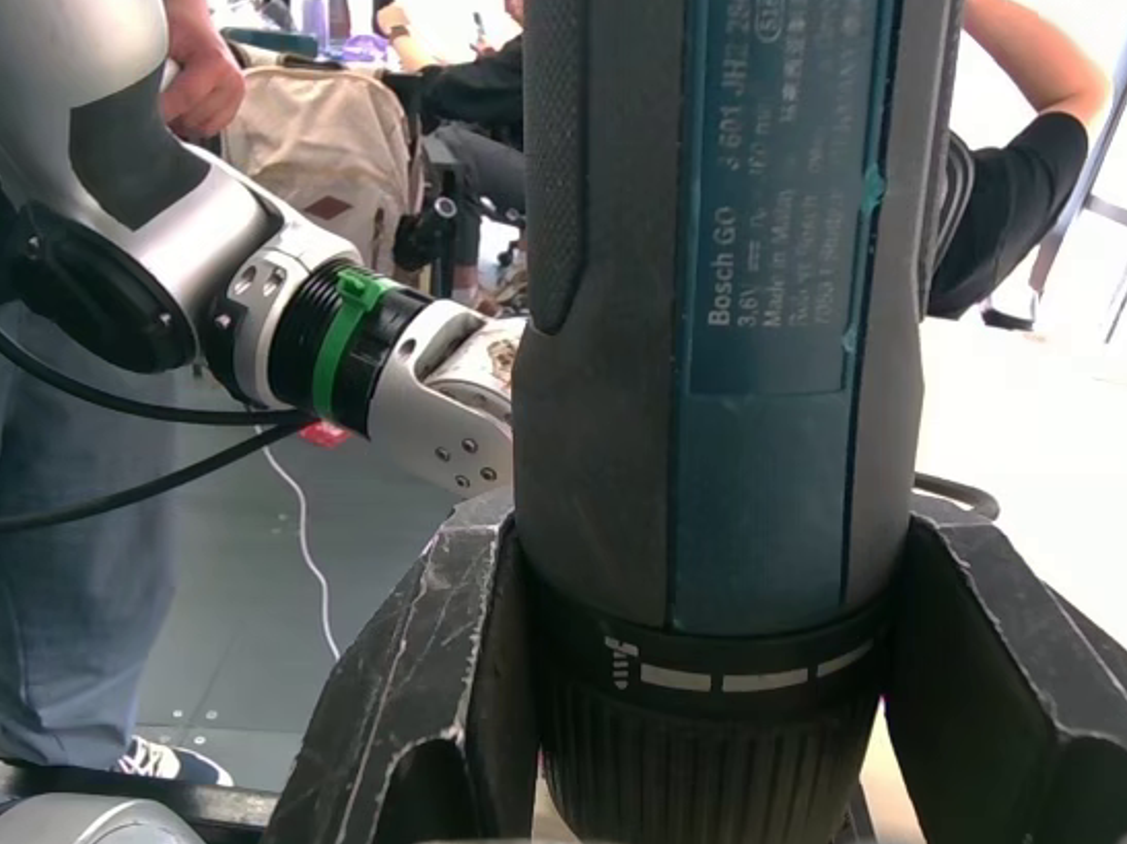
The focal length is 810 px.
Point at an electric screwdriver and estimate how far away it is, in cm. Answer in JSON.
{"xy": [736, 87], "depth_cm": 5.7}
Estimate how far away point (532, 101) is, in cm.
6.6
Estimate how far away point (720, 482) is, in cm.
6.4
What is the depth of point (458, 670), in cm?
6.0
